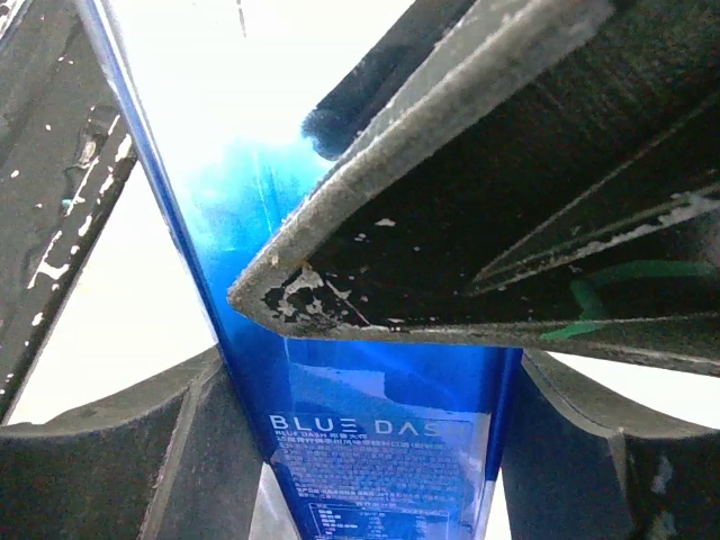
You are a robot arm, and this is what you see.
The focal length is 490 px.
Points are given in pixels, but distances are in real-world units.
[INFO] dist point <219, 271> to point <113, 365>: 15.5 centimetres
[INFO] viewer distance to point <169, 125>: 8.1 centimetres
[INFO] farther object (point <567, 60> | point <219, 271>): point <219, 271>
